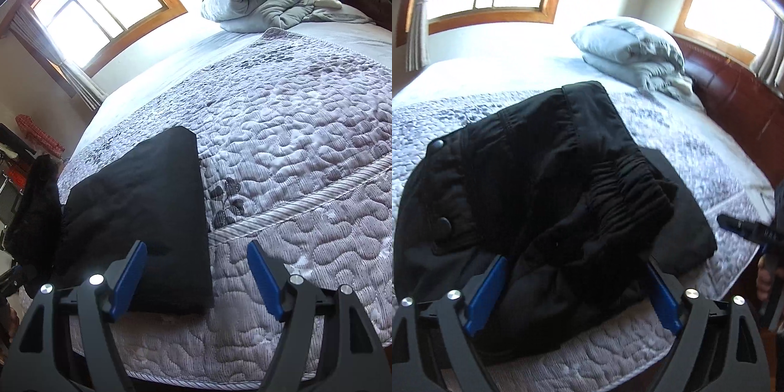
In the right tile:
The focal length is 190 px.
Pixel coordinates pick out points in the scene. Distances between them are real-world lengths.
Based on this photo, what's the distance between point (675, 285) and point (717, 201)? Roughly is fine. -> 0.39 metres
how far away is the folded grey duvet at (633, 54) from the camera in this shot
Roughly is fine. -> 0.81 metres
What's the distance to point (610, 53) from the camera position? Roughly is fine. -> 0.85 metres
